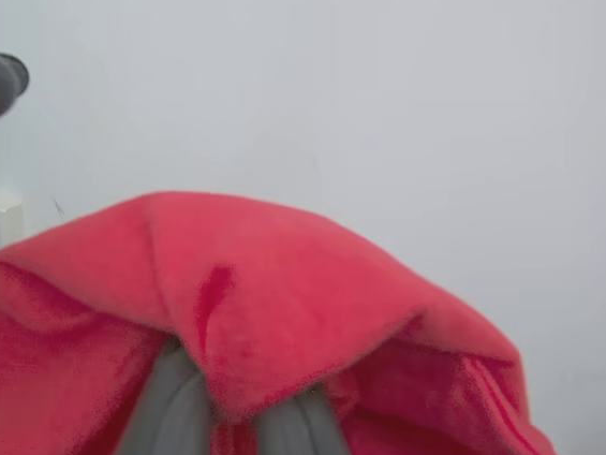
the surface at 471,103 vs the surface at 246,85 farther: the surface at 246,85
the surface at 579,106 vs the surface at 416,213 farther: the surface at 416,213
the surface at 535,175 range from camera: 56.6 centimetres
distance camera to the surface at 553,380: 63.7 centimetres
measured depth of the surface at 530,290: 61.1 centimetres
